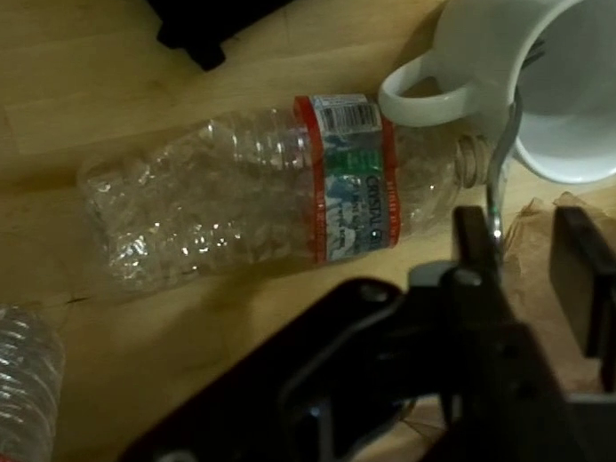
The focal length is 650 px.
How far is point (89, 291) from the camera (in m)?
0.318
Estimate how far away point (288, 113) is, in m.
0.292
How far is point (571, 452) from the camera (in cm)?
7.4
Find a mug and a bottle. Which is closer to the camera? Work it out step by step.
Mug: at (562, 36), depth ≈ 32.1 cm
Bottle: at (306, 183), depth ≈ 29.0 cm
Comparison: 29.0 < 32.1
Closer to the camera: bottle
